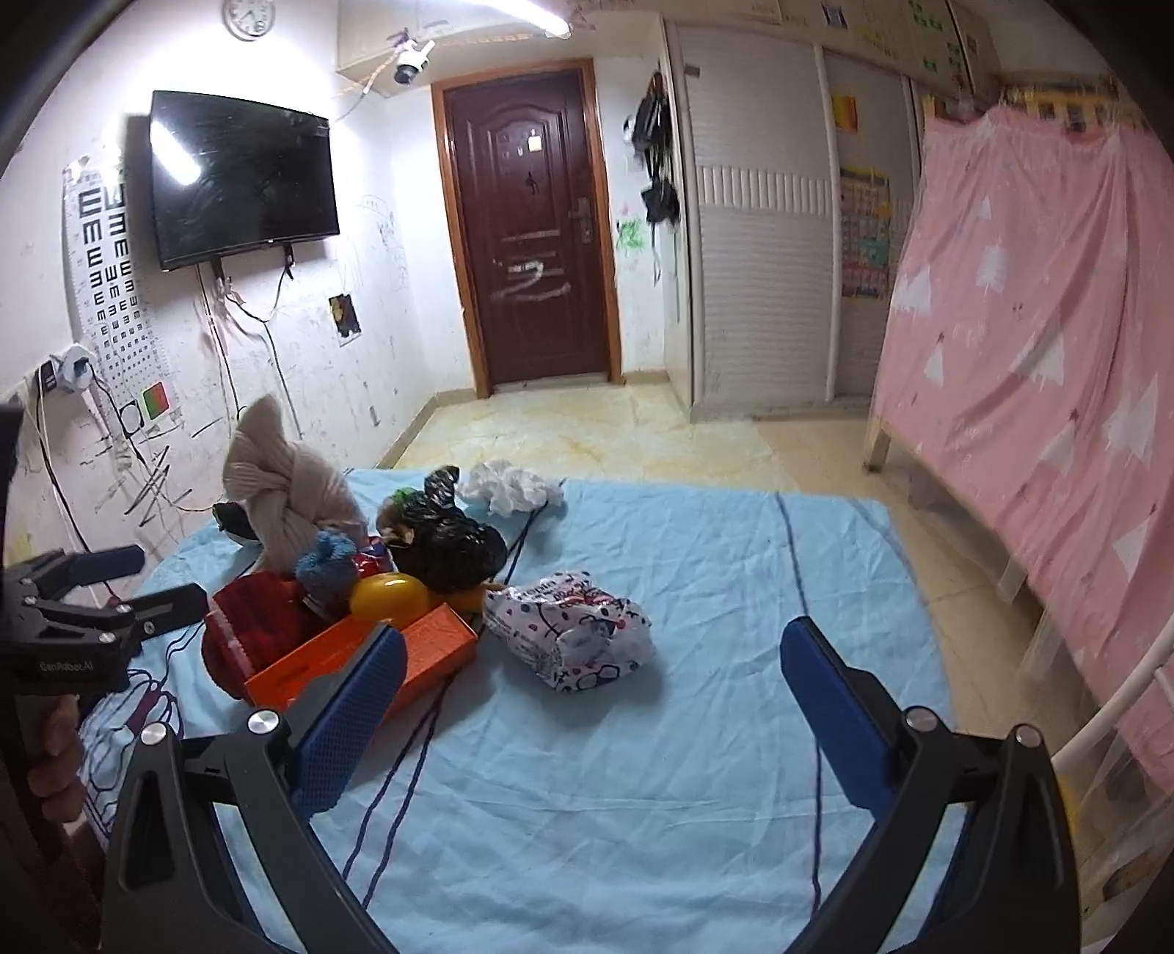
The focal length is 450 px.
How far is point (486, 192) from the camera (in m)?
2.059
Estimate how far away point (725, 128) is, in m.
1.376
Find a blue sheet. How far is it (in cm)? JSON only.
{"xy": [642, 813], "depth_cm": 13.6}
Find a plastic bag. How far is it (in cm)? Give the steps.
Location: (577, 634)
Opposite edges: (508, 648), (643, 612)
Size in the image = sqrt((643 - 508)^2 + (648 - 612)^2) = 140 px
Physical size ≈ 6.0 cm
Distance = focal length * physical size / size in the image = 450 * 6.0 / 140 = 19.3 cm
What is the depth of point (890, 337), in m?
1.364
